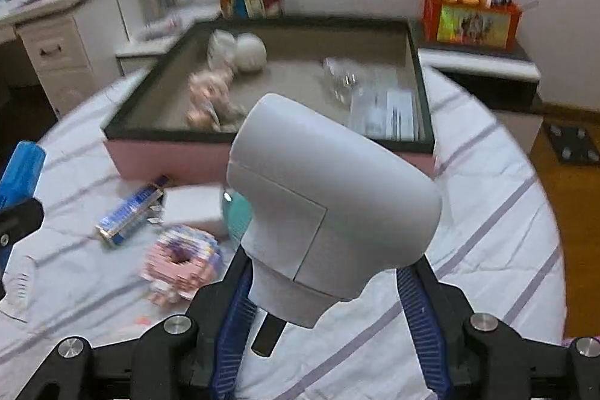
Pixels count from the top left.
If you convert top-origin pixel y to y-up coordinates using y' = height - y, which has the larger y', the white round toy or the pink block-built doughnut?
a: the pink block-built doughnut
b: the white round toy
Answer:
b
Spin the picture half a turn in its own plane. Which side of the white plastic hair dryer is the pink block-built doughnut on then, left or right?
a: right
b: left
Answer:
a
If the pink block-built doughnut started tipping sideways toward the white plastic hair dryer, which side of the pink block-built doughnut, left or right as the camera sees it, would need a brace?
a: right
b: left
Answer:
a
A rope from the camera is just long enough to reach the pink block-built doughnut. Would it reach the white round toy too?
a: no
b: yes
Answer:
a
